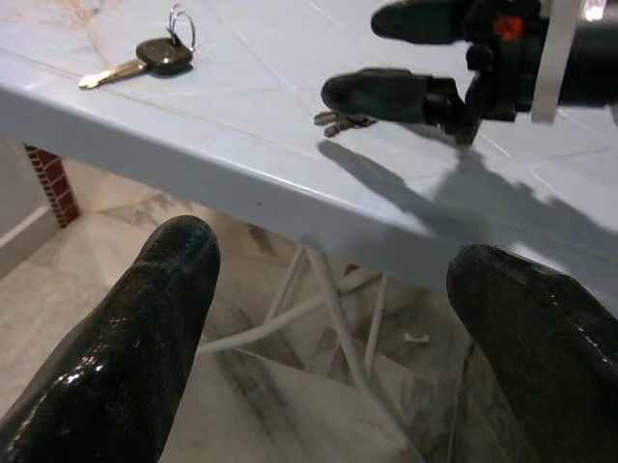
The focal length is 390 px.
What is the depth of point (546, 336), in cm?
6.7
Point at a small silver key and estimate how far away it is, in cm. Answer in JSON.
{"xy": [335, 124], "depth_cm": 25.4}
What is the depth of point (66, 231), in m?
1.043
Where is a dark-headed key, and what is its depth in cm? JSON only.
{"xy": [164, 57], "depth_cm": 26.3}
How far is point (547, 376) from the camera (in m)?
0.066
